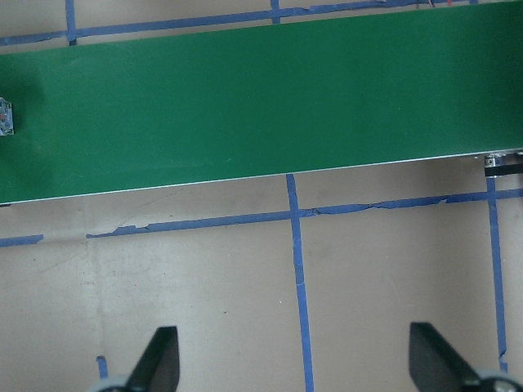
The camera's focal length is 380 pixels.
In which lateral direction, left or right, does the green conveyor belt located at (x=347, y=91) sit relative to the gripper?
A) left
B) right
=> B
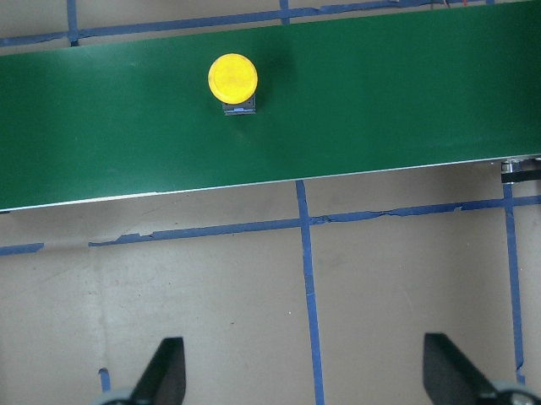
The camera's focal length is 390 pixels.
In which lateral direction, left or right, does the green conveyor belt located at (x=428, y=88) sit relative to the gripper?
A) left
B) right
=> B
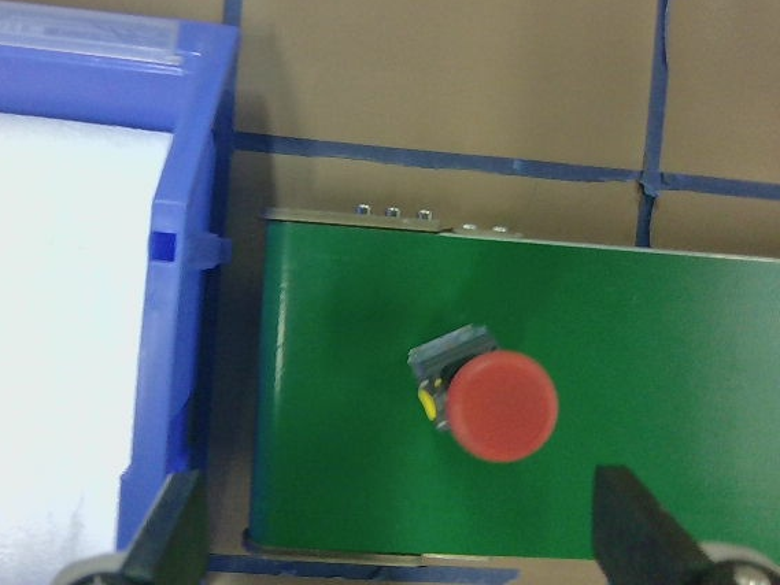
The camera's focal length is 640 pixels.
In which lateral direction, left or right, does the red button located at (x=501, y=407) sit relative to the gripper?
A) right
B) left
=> A
